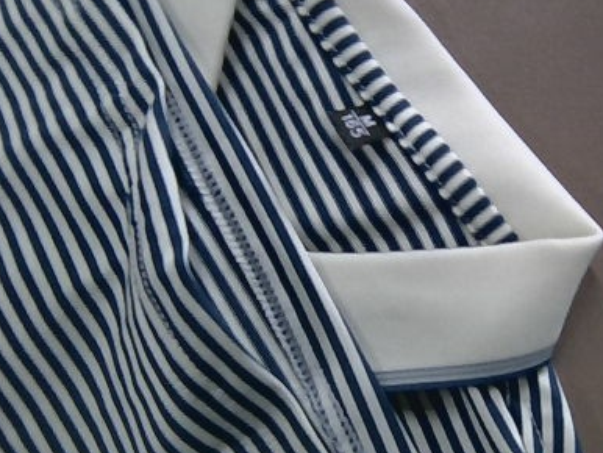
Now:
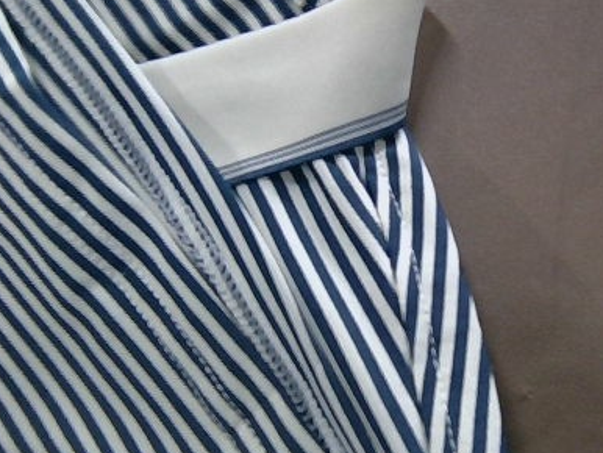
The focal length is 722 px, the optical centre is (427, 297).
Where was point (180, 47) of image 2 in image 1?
[349, 242]
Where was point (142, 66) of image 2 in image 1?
[313, 255]
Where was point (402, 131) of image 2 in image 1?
[546, 365]
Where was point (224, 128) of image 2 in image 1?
[383, 335]
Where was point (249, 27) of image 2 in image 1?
[419, 240]
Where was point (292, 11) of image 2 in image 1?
[464, 236]
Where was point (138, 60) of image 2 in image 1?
[308, 247]
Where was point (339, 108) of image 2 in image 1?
[496, 341]
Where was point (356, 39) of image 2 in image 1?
[525, 284]
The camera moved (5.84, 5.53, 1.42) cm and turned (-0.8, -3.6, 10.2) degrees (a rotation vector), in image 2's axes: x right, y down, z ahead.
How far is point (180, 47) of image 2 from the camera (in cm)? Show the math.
Match in image 1: (349, 242)
Lens distortion: small
With the camera's turn undone = (349, 242) rotated by (0.8, 3.6, -10.2) degrees = (385, 243)
Disparity in x = 385 - 180 = 205 px
Pixels from centre = 385 - 427 = -42 px
Depth = (focal length * move right - pixels from centre * move ahead) / disparity = (722 * 5.84 - (-42) * 1.42) / 205 = (4216.48 - (-59.64)) / 205 = 4276.12 / 205 = 20.9 cm
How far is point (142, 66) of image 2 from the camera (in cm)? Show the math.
Match in image 1: (313, 255)
Lens distortion: small
With the camera's turn undone = (313, 255) rotated by (0.8, 3.6, -10.2) degrees = (352, 262)
Disparity in x = 352 - 142 = 210 px
Pixels from centre = 352 - 427 = -75 px
Depth = (focal length * move right - pixels from centre * move ahead) / disparity = (722 * 5.84 - (-75) * 1.42) / 210 = (4216.48 - (-106.5)) / 210 = 4322.98 / 210 = 20.6 cm
